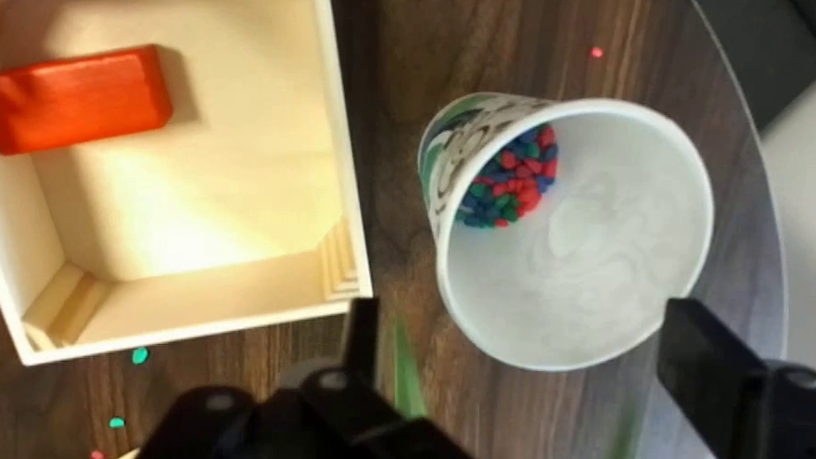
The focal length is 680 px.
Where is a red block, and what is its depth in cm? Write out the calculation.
Location: (75, 100)
Edge pixels: (65, 59), (81, 143)
Size in pixels = √((81 - 65)² + (143 - 59)²) = 86 px
Real size ≈ 3.0 cm
Distance from the camera = focal length × real size / size in pixels = 680 × 3.0 / 86 = 23.7 cm
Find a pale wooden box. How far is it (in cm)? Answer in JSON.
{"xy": [185, 197], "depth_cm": 29.9}
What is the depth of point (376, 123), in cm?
30.5
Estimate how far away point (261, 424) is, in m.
0.115
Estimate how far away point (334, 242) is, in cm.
30.3
